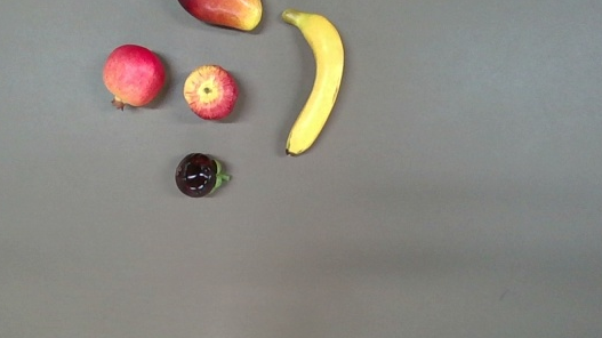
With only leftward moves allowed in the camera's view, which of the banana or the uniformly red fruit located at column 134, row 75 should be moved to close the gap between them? the banana
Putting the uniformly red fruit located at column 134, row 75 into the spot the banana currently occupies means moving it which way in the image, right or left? right
